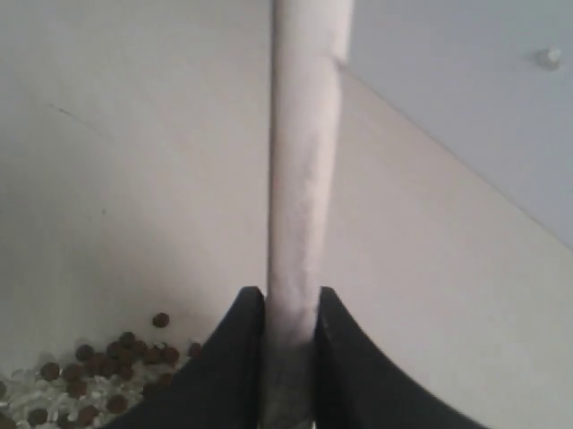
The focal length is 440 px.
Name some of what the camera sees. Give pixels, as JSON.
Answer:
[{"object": "handle", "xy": [300, 170]}]

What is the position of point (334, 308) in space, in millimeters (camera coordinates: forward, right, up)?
(101, 11, -26)

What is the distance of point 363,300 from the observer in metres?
0.282

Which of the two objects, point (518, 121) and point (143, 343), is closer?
point (143, 343)

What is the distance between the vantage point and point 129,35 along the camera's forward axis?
0.448 m

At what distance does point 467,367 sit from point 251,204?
0.174m

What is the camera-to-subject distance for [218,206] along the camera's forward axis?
306 mm

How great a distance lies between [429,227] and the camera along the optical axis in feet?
1.190

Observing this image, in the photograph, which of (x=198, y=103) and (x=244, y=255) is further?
(x=198, y=103)

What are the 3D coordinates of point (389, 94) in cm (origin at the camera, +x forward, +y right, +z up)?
(51.6, 12.1, 12.0)

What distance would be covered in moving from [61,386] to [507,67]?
16.53 inches

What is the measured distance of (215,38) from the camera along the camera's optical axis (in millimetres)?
505

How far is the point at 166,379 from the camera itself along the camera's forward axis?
0.208m

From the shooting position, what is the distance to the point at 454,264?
1.110ft

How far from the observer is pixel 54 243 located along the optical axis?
0.803 feet

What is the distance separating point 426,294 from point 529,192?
7.40 inches

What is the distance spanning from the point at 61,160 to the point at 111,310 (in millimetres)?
120
